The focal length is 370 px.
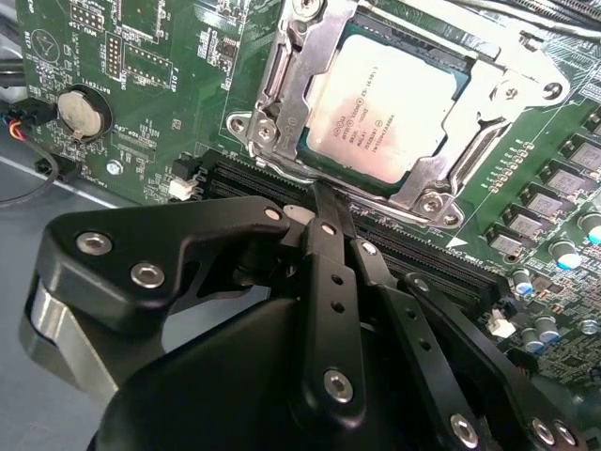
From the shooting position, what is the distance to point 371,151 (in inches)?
5.32

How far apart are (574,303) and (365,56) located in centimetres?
14.1

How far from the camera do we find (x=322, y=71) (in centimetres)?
12.4

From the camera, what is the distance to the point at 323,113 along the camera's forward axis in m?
0.132

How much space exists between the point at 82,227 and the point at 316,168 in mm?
95

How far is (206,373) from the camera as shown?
0.211 ft

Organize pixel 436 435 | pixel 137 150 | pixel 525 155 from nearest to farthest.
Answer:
pixel 436 435, pixel 525 155, pixel 137 150

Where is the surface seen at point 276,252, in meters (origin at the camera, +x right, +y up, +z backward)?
(-0.007, -0.009, -0.117)

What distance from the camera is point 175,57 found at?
14.0cm

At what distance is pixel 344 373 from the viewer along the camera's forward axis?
0.224ft

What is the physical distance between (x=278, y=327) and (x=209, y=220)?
0.034m

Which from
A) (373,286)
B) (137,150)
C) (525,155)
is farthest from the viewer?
(137,150)

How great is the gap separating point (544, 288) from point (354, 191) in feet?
0.303

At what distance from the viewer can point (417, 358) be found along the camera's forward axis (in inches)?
3.13

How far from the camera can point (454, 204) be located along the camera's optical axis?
147mm

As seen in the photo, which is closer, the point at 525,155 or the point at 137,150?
the point at 525,155

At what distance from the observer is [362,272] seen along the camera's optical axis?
0.115 m

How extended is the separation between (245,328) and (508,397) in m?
0.064

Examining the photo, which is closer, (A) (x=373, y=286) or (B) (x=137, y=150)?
(A) (x=373, y=286)

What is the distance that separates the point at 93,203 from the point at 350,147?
129 mm

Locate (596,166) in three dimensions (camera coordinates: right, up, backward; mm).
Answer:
(99, 19, -122)

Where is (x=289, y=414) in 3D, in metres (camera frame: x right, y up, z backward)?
(-0.002, -0.033, -0.064)

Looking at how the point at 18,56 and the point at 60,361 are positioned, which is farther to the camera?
the point at 18,56
